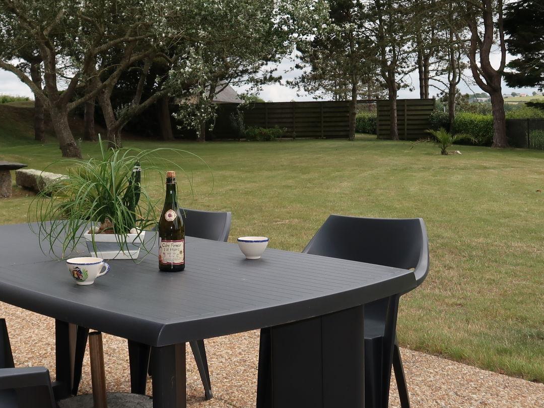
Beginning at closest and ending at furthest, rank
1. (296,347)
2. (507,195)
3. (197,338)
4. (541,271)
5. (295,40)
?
1. (197,338)
2. (296,347)
3. (541,271)
4. (507,195)
5. (295,40)

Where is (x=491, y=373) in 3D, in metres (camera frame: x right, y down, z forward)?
(0.98, 0.75, 3.10)

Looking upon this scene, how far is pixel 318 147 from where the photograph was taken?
1949 centimetres

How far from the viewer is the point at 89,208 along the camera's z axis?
6.65 feet

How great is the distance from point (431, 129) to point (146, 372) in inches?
828

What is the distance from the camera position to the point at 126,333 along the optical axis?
4.54 ft

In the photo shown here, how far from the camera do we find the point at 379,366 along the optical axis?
2.20 m

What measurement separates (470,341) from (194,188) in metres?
6.97

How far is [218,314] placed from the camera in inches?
56.2

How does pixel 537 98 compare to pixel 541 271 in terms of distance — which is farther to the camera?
pixel 537 98

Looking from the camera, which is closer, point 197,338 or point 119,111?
point 197,338

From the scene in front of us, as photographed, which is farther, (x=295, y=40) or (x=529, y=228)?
(x=295, y=40)

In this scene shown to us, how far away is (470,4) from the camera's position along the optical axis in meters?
17.7

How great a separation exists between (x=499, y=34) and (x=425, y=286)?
1597 centimetres

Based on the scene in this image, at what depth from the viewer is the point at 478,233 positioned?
6.58 metres

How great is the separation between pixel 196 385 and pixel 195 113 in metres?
16.5

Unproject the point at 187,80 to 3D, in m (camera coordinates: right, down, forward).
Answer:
(-1.77, -2.60, 13.30)

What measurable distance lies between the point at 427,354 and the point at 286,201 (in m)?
5.57

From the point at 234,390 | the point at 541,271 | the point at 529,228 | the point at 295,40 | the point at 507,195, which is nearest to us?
the point at 234,390

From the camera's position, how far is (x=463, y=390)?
2867 millimetres

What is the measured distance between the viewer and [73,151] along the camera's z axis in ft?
44.0

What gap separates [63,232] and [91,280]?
2.13 feet

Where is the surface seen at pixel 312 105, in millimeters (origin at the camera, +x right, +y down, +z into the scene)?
(1471, -3714, 24137)
